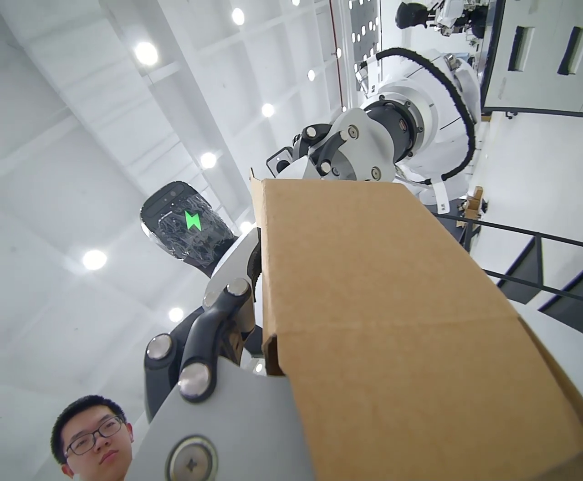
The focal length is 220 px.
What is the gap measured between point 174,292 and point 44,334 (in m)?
1.550

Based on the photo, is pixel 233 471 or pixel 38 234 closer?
pixel 233 471

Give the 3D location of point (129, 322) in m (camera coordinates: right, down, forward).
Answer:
(-2.205, 1.307, 3.070)

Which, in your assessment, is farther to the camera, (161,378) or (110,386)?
(110,386)

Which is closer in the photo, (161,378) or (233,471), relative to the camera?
(233,471)

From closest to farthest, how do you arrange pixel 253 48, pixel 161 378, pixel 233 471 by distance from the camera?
pixel 233 471 < pixel 161 378 < pixel 253 48

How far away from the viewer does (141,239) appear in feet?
9.952

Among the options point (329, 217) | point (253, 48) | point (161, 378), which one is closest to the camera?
point (161, 378)

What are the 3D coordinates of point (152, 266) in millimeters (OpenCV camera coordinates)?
(-1915, 520, 3195)

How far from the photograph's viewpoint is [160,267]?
10.714 feet

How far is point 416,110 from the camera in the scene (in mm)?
193

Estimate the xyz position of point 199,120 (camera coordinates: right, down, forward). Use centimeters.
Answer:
(-131.1, -169.7, 337.9)

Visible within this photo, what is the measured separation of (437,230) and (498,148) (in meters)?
4.507

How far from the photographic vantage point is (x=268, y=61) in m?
4.032

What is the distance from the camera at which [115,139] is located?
2.574 meters

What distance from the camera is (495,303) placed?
65mm

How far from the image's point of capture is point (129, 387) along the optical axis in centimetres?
313.7

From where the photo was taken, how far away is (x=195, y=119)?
3.361 metres

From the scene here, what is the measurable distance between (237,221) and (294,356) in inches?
161.76

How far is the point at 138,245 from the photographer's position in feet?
9.911

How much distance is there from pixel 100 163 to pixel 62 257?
1191 millimetres

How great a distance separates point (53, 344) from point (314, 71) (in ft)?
21.369

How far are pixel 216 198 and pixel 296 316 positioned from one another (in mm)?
3819
